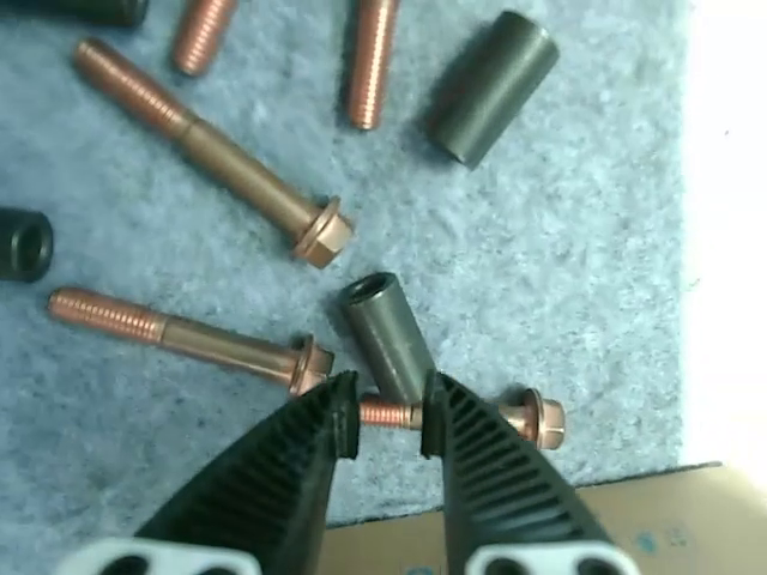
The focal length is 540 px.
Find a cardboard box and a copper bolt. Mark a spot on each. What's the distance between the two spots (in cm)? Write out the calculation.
Cardboard box: at (690, 521), depth ≈ 16.4 cm
Copper bolt: at (302, 368), depth ≈ 14.5 cm
Gap in the image plane ≈ 12.5 cm
Depth gap = 16.4 - 14.5 = 1.9 cm
Straight-line distance = sqrt(gap in the image plane^2 + depth gap^2) = sqrt(12.5^2 + 1.9^2) = 12.6 cm
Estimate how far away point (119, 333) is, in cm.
14.4
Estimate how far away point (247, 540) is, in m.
0.078
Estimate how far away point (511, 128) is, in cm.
14.4
